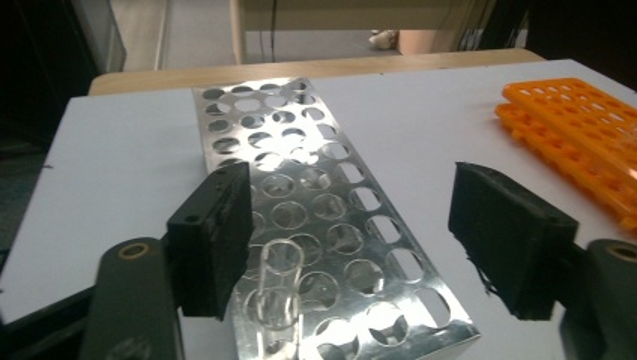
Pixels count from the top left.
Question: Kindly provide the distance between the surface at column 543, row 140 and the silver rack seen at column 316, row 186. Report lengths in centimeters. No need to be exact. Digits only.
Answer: 30

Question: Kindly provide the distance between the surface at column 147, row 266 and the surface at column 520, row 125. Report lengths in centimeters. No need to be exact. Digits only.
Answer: 42

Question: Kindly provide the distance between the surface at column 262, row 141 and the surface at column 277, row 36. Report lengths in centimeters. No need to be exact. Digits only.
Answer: 223

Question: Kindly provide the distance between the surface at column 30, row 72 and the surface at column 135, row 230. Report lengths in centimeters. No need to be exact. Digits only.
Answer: 121

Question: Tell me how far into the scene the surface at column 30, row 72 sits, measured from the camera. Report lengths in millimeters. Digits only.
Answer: 1066

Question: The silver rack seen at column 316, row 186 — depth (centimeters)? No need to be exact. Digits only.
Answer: 20

